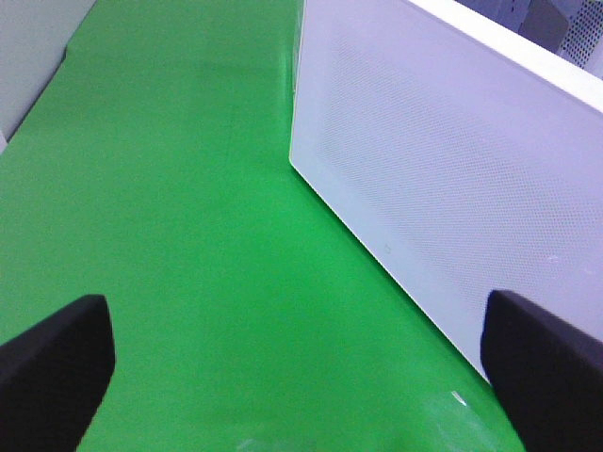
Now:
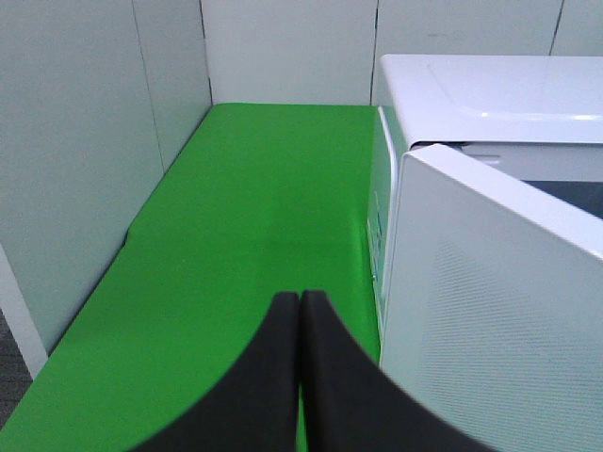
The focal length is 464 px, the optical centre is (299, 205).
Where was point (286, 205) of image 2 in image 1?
[221, 35]
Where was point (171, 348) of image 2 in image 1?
[117, 140]
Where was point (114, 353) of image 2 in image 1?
[66, 141]
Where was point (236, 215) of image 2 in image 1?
[172, 40]
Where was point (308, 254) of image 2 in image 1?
[239, 76]
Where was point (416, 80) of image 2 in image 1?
out of view
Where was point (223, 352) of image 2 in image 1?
[164, 144]
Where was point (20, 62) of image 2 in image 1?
out of view
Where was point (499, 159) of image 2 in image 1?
out of view
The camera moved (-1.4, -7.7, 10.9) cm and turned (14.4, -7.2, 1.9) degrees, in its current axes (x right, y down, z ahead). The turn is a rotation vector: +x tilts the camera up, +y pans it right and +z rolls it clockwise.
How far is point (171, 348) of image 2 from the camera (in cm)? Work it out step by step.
Same point in image 1: (117, 140)
Lens distortion: small
Corrected for the turn = (117, 140) rotated by (-14.4, 7.2, -1.9) degrees = (182, 263)
Disparity in y = 263 - 348 = -85 px
Pixels from centre = 263 - 205 = 58 px
Depth = (focal length * move down - pixels from centre * move ahead) / disparity = (464 * (-7.7) - 58 * 10.9) / (-85) = (-3572.8 - 632.2) / (-85) = -4205 / (-85) = 49.5 cm
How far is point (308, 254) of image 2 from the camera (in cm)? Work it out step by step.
Same point in image 1: (239, 76)
Lens distortion: small
Corrected for the turn = (239, 76) rotated by (-14.4, 7.2, -1.9) degrees = (297, 197)
Disparity in y = 197 - 254 = -57 px
Pixels from centre = 197 - 205 = -8 px
Depth = (focal length * move down - pixels from centre * move ahead) / disparity = (464 * (-7.7) - (-8) * 10.9) / (-57) = (-3572.8 - (-87.2)) / (-57) = -3485.6 / (-57) = 61.2 cm
